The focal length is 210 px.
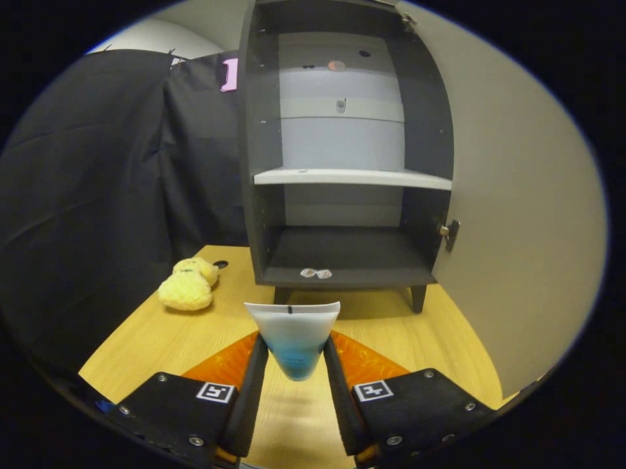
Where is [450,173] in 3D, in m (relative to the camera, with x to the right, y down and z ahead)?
(0.251, -0.129, 0.316)

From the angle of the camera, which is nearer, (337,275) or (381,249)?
(337,275)

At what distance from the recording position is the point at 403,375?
0.07m

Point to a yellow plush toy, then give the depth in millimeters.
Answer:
(189, 285), 408 millimeters

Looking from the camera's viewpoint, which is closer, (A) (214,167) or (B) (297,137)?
(B) (297,137)

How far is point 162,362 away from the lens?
25.8 cm

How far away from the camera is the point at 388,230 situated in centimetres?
59.0

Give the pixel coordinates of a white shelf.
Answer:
(351, 176)

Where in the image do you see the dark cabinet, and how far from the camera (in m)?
[348,150], 0.538 m

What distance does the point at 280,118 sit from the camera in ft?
1.60

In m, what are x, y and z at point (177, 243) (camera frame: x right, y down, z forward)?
(-0.634, 0.045, 0.862)

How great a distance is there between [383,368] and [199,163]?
0.96 metres

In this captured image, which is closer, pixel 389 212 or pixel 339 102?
pixel 339 102

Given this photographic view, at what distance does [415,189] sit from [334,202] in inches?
9.01

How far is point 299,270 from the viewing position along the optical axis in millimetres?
412

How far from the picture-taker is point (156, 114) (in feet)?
2.08

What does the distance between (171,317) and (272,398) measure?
1.056 feet

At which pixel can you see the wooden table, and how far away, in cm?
[397,339], 36.5 cm

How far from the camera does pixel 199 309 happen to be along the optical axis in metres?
0.43

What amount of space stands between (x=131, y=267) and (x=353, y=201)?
3.001 ft

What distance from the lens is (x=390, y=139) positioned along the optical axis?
20.30 inches
